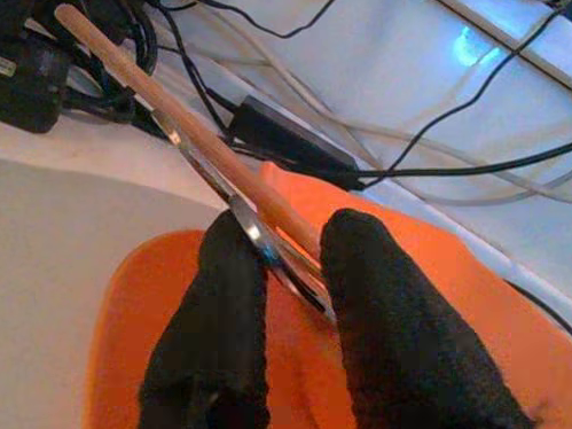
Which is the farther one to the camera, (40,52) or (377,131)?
(377,131)

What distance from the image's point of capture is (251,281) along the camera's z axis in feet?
0.256

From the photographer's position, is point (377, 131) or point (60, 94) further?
point (377, 131)

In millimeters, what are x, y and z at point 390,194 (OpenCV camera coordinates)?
(110, -21, 500)

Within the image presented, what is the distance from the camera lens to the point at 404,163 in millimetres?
486

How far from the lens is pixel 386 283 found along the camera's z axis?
75 millimetres

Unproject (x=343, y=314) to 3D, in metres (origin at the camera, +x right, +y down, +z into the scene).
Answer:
(0.009, 0.017, 0.078)

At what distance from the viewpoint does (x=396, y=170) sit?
18.18 inches

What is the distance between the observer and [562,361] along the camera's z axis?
0.809ft

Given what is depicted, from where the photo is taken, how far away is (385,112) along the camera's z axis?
484 mm

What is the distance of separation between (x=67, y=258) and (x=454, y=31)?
413mm

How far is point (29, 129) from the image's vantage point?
237 mm

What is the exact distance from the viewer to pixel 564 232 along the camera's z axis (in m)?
0.495

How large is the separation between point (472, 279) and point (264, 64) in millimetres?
310

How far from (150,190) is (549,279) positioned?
0.450m

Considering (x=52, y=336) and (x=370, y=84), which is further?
(x=370, y=84)

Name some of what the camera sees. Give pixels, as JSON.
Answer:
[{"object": "wooden-handled utensil", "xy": [174, 118]}]

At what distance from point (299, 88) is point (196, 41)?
0.394ft
